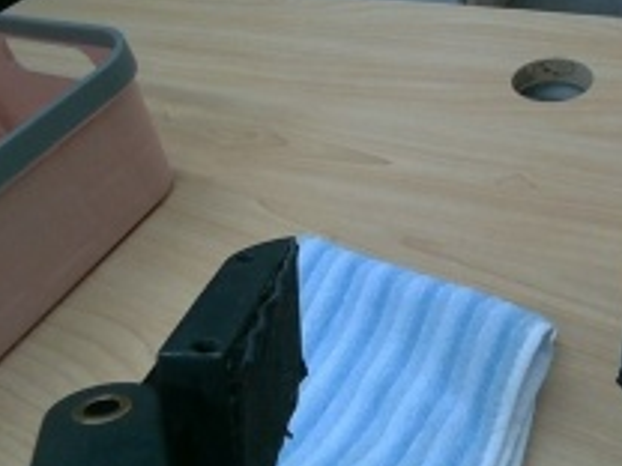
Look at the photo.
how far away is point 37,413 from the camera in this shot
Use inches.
Roughly 11.9 inches.
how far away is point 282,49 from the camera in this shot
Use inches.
Roughly 19.5 inches.
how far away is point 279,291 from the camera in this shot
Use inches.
Roughly 3.6 inches.
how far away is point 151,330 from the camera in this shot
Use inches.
Roughly 12.6 inches.
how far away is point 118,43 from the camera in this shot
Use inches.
Roughly 13.5 inches.
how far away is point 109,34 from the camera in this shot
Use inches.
Roughly 14.0 inches.
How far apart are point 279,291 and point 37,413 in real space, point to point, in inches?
They're about 9.8 inches apart.
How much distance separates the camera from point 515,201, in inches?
I'd say 12.6 inches.
